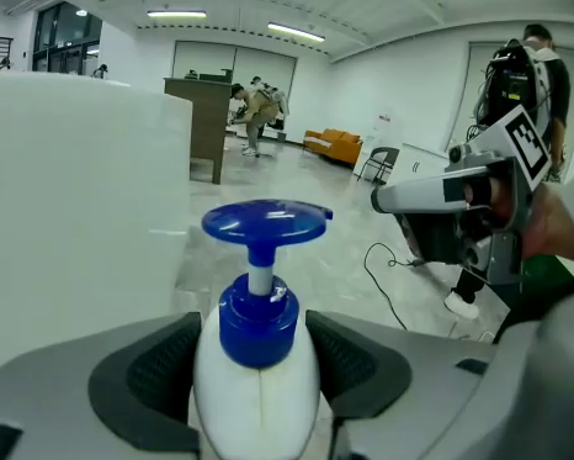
the depth at the counter near (210, 125)? [cm]
114 cm.
distance camera the spot at pixel (239, 132)
[cm]
476 cm.
Which of the spot at pixel (292, 172) or the spot at pixel (405, 207) is the shorter distance from the camera?
The spot at pixel (405, 207).
What's the straight distance from the spot at pixel (418, 139) over to the counter near (210, 125)? [cm]
300 cm.
Depth to the spot at pixel (402, 123), please. [cm]
273 cm.
Tell me the distance between the spot at pixel (239, 132) and the spot at pixel (339, 183). [cm]
373 cm.
Distance of the spot at pixel (339, 183) from camera < 350 cm?
Yes.
How far is the spot at pixel (235, 160) away from the spot at pixel (402, 123)? [cm]
283 cm.
